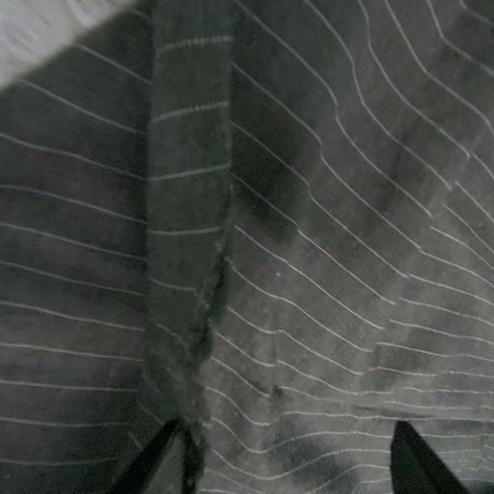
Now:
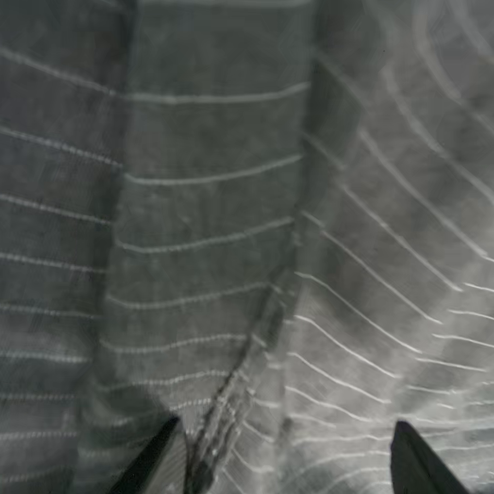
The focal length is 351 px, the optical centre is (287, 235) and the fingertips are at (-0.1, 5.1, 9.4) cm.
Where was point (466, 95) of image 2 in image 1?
[396, 135]
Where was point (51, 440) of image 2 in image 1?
[101, 395]
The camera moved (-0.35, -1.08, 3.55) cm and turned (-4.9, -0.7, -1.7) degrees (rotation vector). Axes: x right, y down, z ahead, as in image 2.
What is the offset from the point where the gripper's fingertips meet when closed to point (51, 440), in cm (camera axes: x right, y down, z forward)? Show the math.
Match in image 1: (101, 395)
Lens distortion: small
With the camera's turn undone = (101, 395) rotated by (4.9, 0.7, 1.7) degrees = (108, 354)
Shift in y = 354 - 440 = -86 px
Pixels from centre = 354 - 235 = 119 px
Depth = (focal length * move down - pixels from centre * move ahead) / shift = (351 * (-1.08) - 119 * 3.55) / (-86) = (-379.08 - 422.45) / (-86) = -801.53 / (-86) = 9.3 cm
Right of the camera ~ -6.3 cm
Down from the camera ~ 5.1 cm
From the fingertips = (right, down, depth) - fingertips = (-6.3, 5.1, 9.3) - (-0.1, 5.1, 9.4) = (-6.2, 0.0, -0.1) cm
Would closing now pinch that exact spot? no
